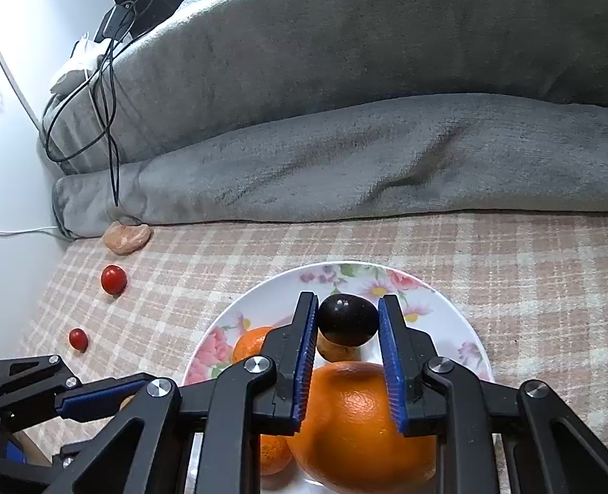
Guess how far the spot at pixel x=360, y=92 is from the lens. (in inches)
9.1
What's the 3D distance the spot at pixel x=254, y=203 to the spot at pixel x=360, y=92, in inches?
5.3
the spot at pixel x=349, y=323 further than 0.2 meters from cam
no
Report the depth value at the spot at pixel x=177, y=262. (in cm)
31.9
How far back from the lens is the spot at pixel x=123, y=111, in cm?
31.9
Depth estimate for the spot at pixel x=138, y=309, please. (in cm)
29.8
